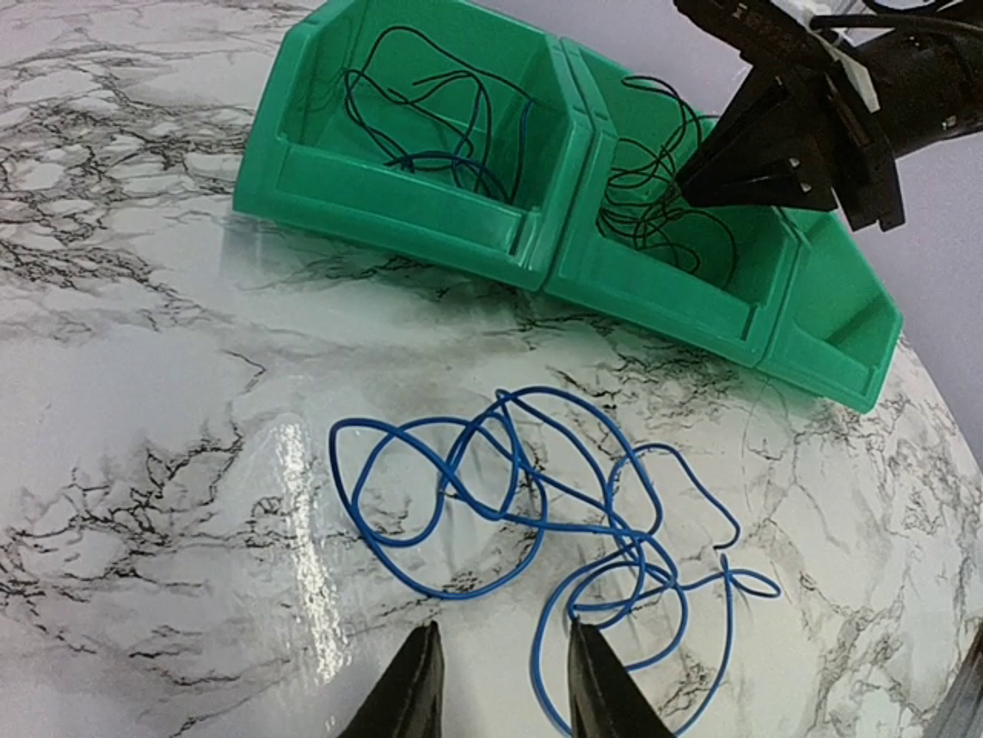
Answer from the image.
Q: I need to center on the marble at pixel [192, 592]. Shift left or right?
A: Left, judging by the image.
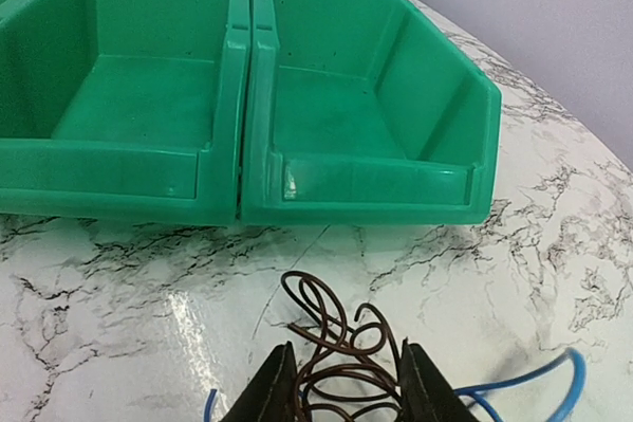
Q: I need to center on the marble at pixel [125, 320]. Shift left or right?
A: Left, judging by the image.
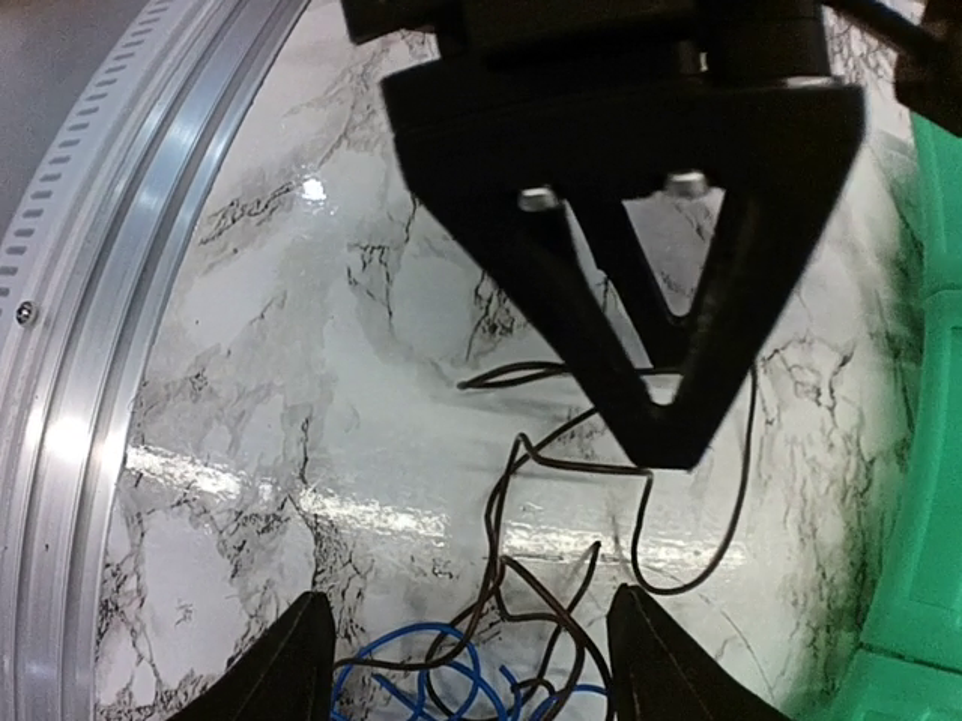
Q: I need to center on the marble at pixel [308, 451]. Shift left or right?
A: Left, judging by the image.
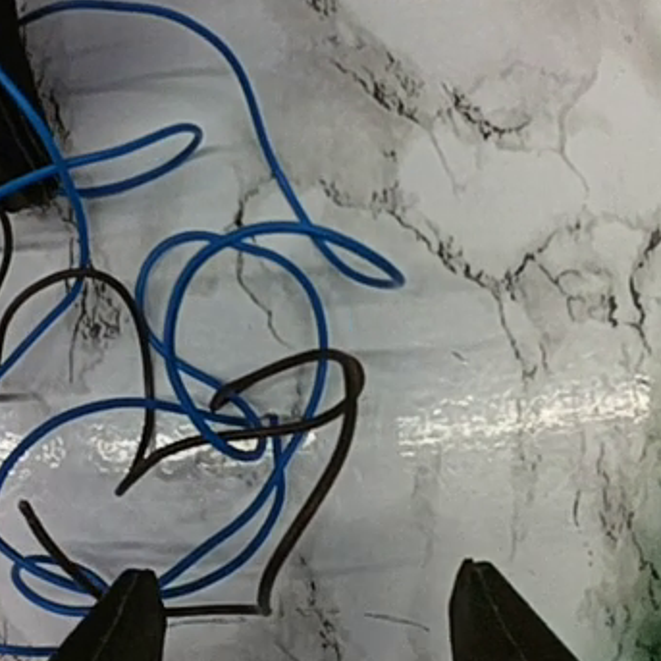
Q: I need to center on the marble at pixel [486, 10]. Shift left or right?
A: Right, judging by the image.
